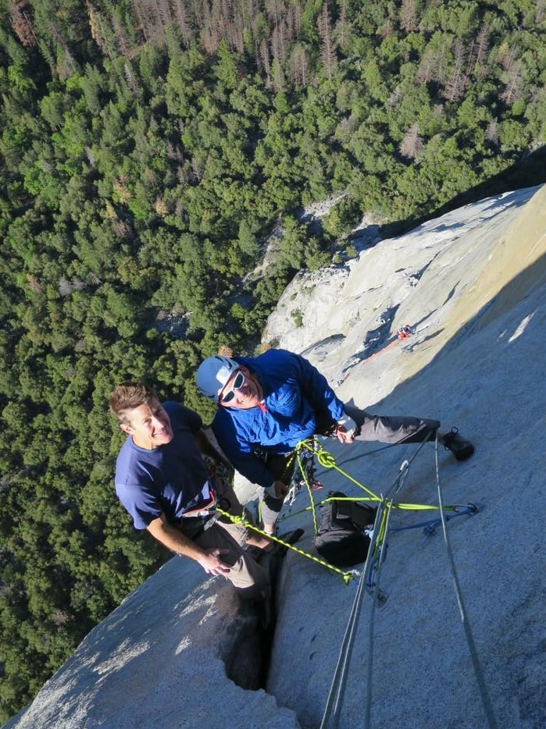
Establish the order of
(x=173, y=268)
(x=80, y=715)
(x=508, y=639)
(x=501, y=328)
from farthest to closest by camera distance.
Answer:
(x=173, y=268)
(x=501, y=328)
(x=80, y=715)
(x=508, y=639)

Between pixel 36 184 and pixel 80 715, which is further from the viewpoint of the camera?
pixel 36 184

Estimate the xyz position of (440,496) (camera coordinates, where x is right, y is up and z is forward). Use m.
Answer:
(1.52, -1.20, 3.99)

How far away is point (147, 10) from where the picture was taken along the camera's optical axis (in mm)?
66062

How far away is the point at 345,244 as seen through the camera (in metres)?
44.6

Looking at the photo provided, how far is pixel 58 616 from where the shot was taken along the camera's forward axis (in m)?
31.7

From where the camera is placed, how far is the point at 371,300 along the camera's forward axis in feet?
82.1

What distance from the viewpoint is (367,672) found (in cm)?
327

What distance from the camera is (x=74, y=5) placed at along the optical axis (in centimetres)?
6906

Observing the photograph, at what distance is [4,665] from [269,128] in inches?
2259

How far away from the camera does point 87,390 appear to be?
45781 millimetres

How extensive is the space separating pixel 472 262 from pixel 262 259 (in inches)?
1410

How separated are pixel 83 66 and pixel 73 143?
16.9m

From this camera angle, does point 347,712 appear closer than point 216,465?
Yes

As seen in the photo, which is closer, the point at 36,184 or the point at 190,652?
the point at 190,652

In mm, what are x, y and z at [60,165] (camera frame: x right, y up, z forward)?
(-28714, 26972, 59219)

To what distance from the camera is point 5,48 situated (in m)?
68.0

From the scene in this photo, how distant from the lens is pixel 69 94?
64.8 m

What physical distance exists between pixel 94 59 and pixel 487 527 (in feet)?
285

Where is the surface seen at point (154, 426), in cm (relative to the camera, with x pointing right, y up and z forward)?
(-106, -56, 393)

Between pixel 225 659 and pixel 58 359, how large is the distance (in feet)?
161

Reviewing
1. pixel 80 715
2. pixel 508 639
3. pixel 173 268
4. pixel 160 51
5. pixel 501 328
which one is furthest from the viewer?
pixel 160 51

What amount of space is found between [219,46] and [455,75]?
107 feet
